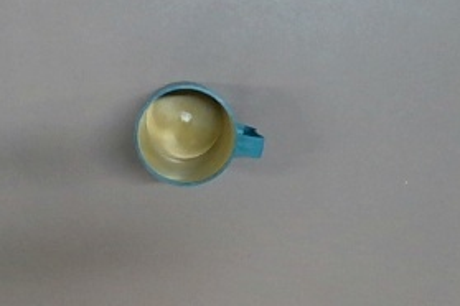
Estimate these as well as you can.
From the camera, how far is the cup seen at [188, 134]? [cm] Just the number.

60.1

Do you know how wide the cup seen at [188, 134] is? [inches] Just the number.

3.7

